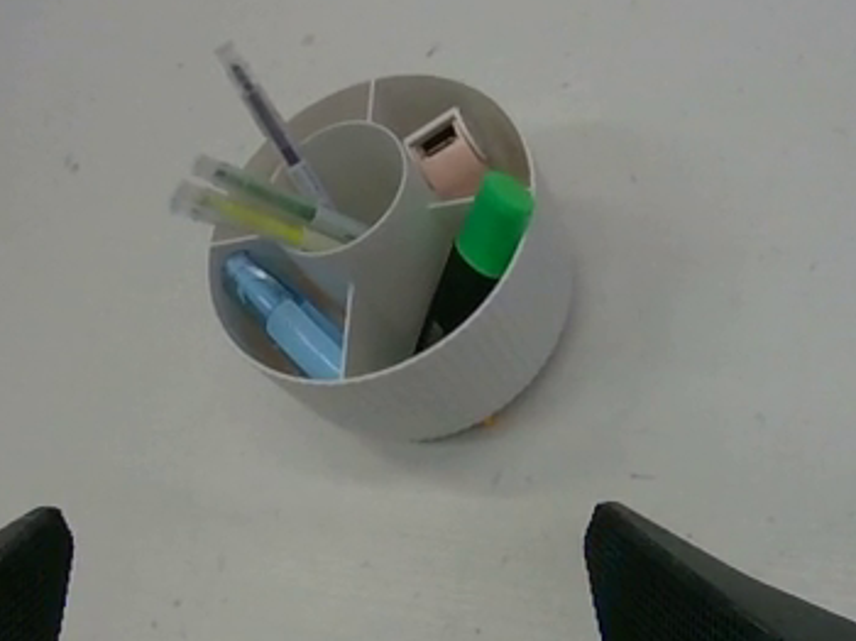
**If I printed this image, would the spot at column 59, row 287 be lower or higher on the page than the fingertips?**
higher

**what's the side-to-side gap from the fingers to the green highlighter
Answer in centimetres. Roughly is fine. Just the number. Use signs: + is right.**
6

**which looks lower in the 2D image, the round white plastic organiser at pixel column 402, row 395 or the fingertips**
the fingertips

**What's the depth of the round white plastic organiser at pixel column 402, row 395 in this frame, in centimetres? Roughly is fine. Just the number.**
38

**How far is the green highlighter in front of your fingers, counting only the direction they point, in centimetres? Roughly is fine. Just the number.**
20

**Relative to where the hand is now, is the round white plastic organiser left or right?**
right

